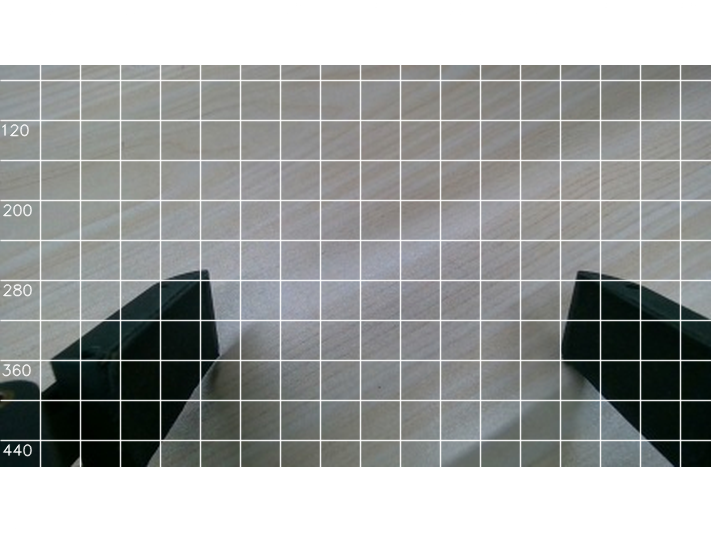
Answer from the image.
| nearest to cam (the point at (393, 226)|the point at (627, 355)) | point at (627, 355) |
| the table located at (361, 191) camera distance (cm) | 12.6 |
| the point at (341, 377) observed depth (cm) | 10.0 |
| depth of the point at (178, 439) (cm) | 9.4 |
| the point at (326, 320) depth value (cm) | 10.7 |
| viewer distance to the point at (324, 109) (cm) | 14.3 |
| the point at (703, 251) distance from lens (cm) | 11.1 |
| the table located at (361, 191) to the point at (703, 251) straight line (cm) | 10.8 |
